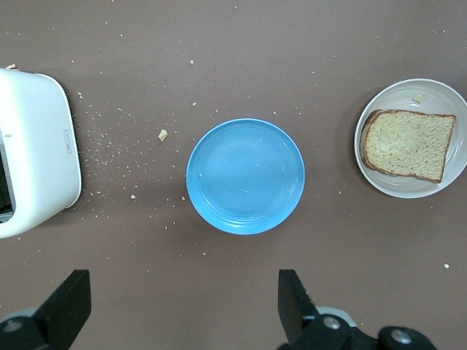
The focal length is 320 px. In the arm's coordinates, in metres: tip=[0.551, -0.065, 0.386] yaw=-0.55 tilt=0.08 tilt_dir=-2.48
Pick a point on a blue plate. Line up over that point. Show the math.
Blue plate: pixel (246, 172)
Spot straight below the gripper: (206, 155)
Error right in the image: about 0.069 m
Error up in the image: about -0.030 m
Image right, in the arm's axes = (cos(yaw), sin(yaw)) = (cos(-0.55), sin(-0.55)) = (0.853, -0.523)
Image up, in the arm's axes = (-sin(yaw), cos(yaw)) = (0.523, 0.853)
Move = error right * image right + error up * image up = 0.069 * (0.853, -0.523) + (-0.030) * (0.523, 0.853) = (0.043, -0.062) m
New position = tip + move = (0.551, -0.065) + (0.043, -0.062) = (0.594, -0.127) m
Distance to move = sqrt(0.043^2 + (-0.062)^2) = 0.075 m
Already lined up (within 0.02 m)? 0.075 >= 0.02, so no
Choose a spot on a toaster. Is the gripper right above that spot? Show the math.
Toaster: pixel (11, 115)
Spot straight below the gripper: (206, 155)
Error right in the image: about -0.232 m
Error up in the image: about 0.080 m
Image right, in the arm's axes = (cos(yaw), sin(yaw)) = (cos(-0.55), sin(-0.55)) = (0.853, -0.523)
Image up, in the arm's axes = (-sin(yaw), cos(yaw)) = (0.523, 0.853)
Move = error right * image right + error up * image up = -0.232 * (0.853, -0.523) + 0.080 * (0.523, 0.853) = (-0.156, 0.190) m
New position = tip + move = (0.551, -0.065) + (-0.156, 0.190) = (0.395, 0.125) m
Distance to move = sqrt((-0.156)^2 + 0.190^2) = 0.246 m
Lined up (within 0.02 m)? 0.246 >= 0.02, so no
